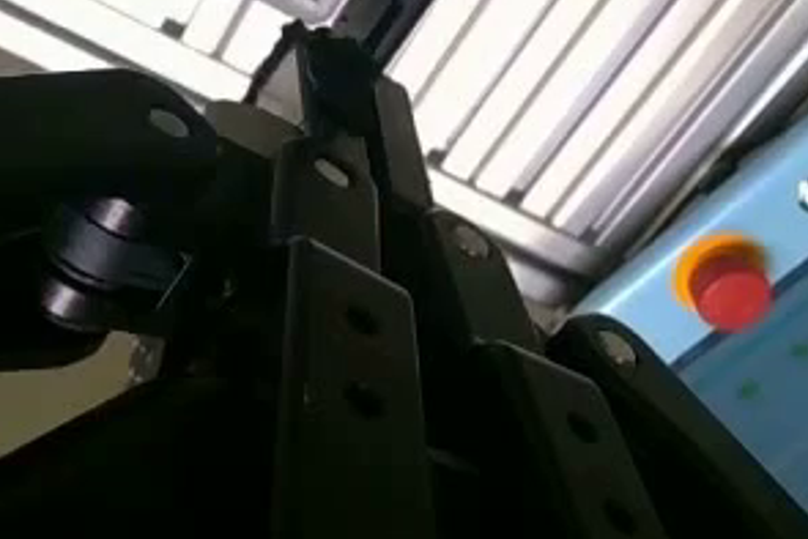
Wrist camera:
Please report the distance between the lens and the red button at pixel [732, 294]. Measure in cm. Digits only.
41

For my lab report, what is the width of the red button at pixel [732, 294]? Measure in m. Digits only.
0.03

